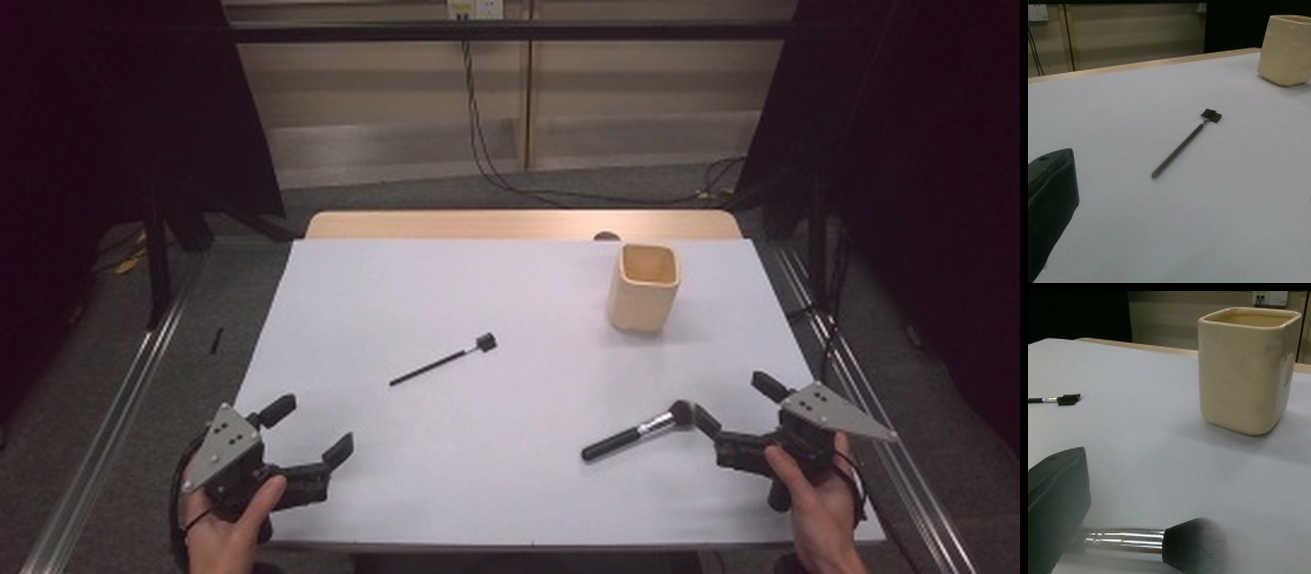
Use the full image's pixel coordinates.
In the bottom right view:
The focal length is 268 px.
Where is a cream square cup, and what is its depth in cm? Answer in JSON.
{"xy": [1248, 369], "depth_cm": 23.1}
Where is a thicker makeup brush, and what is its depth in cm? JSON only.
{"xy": [1175, 543], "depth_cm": 15.7}
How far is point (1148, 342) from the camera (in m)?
1.786
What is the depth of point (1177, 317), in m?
1.602
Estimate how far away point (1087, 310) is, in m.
1.214
